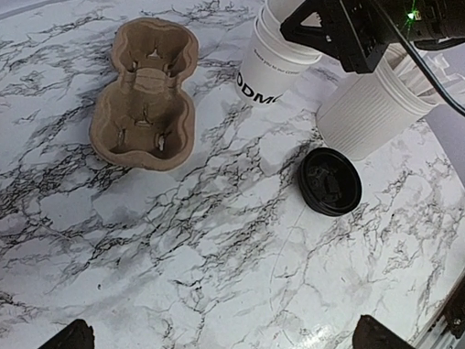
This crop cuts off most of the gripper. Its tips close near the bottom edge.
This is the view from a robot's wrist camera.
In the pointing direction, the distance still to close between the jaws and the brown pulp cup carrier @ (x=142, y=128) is 0.275 metres.
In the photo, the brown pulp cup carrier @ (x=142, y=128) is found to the left of the gripper.
